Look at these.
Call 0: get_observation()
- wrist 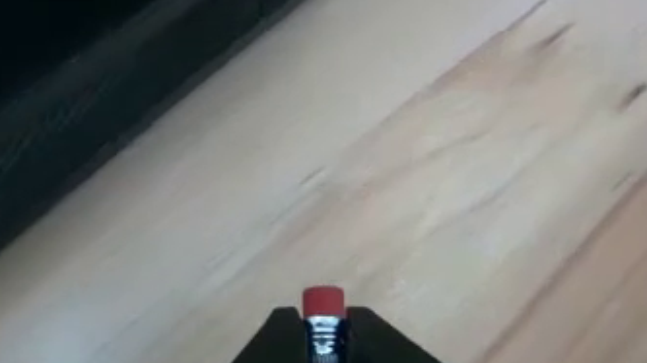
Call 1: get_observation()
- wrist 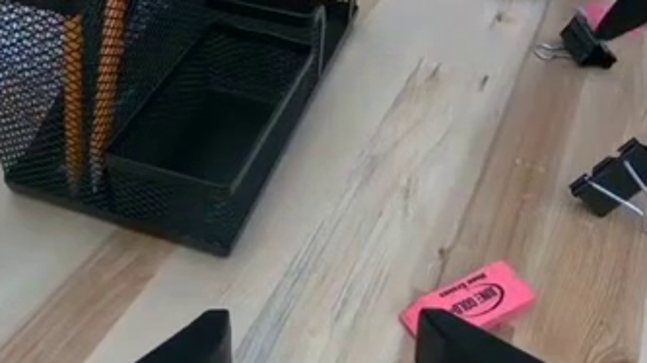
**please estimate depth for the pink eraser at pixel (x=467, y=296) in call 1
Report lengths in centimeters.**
I'd say 23.9 cm.

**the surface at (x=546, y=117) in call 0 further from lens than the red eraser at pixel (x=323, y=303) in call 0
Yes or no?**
yes

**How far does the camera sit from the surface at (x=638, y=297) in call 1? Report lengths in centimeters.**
Its depth is about 25.7 cm.

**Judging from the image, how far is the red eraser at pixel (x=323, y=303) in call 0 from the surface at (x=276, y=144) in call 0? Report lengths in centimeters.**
The distance is about 5.3 cm.

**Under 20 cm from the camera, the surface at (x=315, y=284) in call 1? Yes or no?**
no

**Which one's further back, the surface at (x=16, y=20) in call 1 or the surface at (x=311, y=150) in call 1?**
The farther one is the surface at (x=311, y=150) in call 1.

